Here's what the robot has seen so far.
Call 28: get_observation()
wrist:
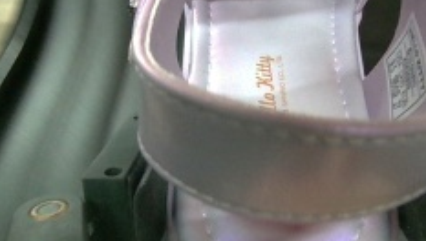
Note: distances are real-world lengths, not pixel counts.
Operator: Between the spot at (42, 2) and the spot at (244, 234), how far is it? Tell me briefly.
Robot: 14.2 cm or so.
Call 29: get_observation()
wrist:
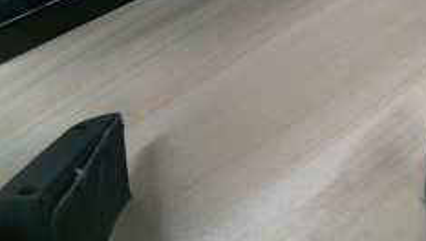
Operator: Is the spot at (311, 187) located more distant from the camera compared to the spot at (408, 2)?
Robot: No
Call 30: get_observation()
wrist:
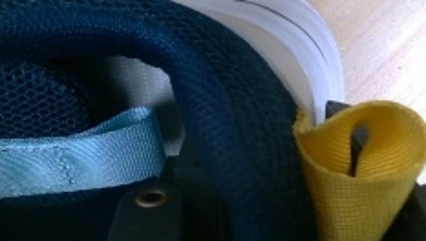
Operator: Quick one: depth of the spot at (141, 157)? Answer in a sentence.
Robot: It's about 9.4 cm away.
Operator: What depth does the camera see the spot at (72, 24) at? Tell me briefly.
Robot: About 7.7 cm from the camera.
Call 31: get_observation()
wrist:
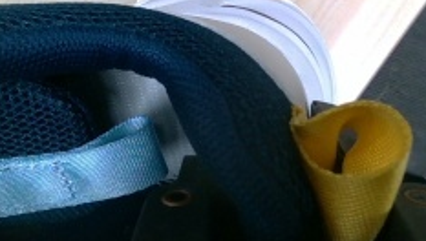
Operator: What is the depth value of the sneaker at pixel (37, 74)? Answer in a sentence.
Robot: It's about 8.0 cm away.
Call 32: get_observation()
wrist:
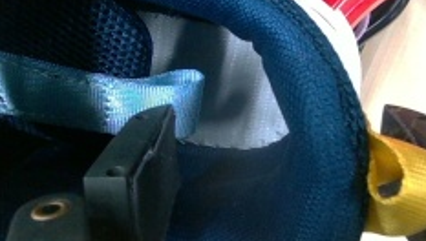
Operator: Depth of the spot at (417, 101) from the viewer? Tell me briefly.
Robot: 43.9 cm.
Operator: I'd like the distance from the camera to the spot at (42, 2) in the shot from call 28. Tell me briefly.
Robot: Looks like 17.0 cm.
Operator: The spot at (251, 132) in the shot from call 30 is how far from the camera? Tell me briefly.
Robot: 7.1 cm, roughly.
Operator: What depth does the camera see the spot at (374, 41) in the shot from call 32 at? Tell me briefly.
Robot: 44.6 cm or so.
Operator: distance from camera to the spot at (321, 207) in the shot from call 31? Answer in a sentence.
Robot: The spot at (321, 207) in the shot from call 31 sits about 7.3 cm away.
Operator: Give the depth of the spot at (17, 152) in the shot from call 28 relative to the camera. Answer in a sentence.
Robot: The camera is 13.6 cm from the spot at (17, 152) in the shot from call 28.
